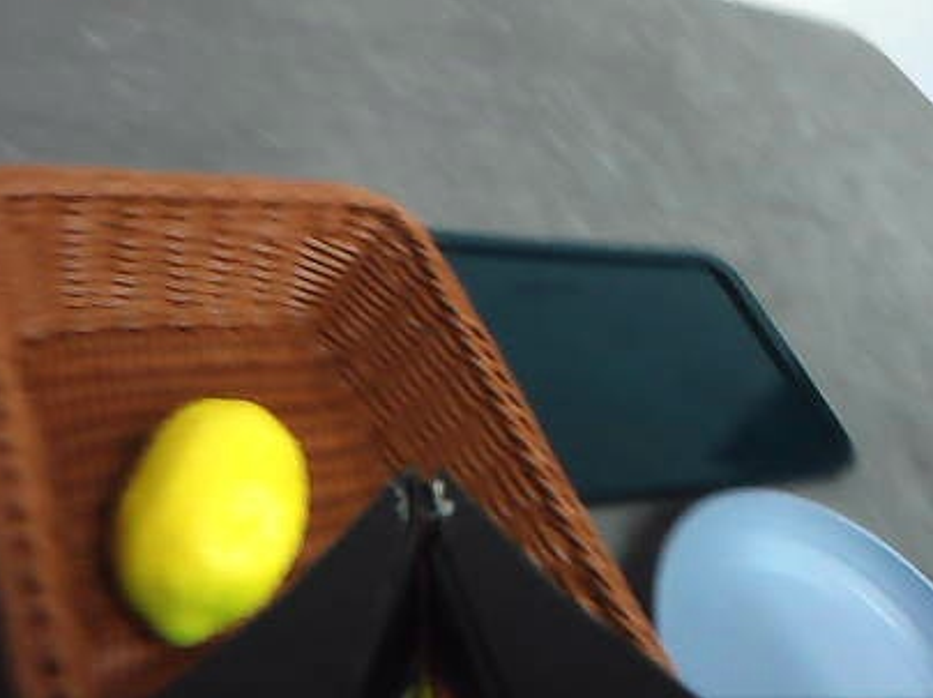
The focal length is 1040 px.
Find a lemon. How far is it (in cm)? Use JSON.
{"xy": [213, 507], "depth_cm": 30.7}
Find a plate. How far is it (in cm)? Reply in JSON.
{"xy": [786, 607], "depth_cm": 47.6}
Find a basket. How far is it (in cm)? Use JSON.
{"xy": [100, 296], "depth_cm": 39.4}
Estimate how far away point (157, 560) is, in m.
0.302
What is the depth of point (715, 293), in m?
0.629
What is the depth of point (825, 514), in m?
0.507
